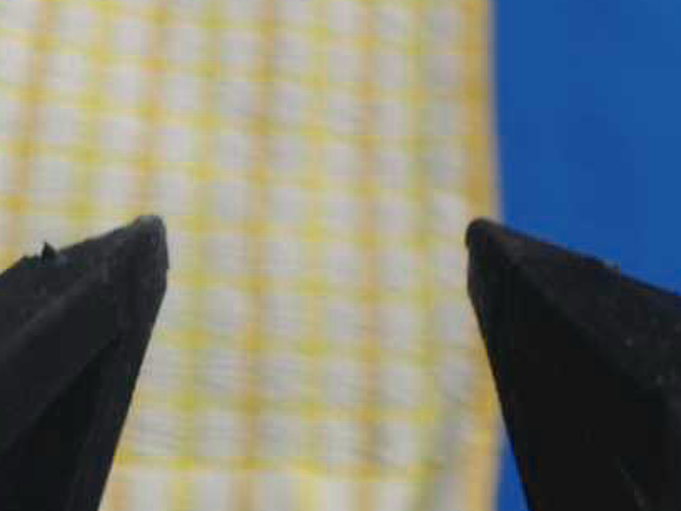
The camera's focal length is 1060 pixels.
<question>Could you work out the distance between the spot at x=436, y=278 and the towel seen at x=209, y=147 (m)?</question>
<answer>0.062 m</answer>
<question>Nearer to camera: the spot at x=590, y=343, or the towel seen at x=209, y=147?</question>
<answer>The spot at x=590, y=343</answer>
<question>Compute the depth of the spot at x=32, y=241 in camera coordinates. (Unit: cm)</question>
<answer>22.8 cm</answer>
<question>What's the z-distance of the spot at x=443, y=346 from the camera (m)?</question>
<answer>0.247 m</answer>
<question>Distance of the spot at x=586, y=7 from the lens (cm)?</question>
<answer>29.0 cm</answer>
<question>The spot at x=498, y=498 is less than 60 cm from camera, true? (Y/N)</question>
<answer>Y</answer>
